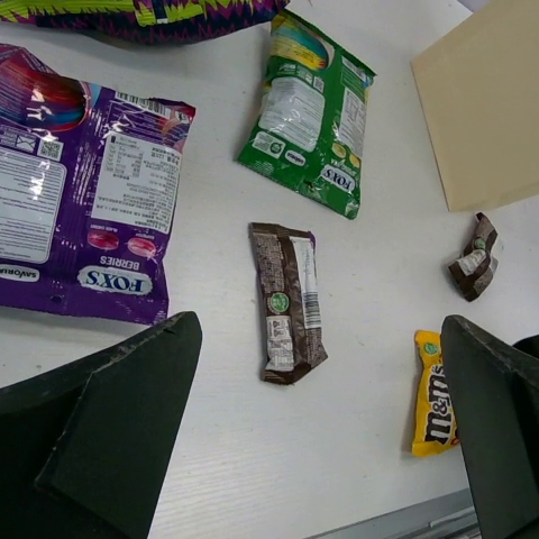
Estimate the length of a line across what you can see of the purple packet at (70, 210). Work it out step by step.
Actual size: about 14.5 cm
Opposite edges: (56, 313), (88, 83)
Size in the image = sqrt((88 - 56)^2 + (313 - 83)^2) = 232 px
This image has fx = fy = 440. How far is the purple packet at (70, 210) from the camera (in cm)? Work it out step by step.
Depth = focal length * actual size / size in the image = 440 * 14.5 / 232 = 27.5 cm
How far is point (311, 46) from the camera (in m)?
0.416
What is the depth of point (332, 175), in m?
0.429
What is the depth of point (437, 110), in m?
0.537
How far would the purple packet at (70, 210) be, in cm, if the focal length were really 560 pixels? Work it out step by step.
Depth = focal length * actual size / size in the image = 560 * 14.5 / 232 = 35.0 cm
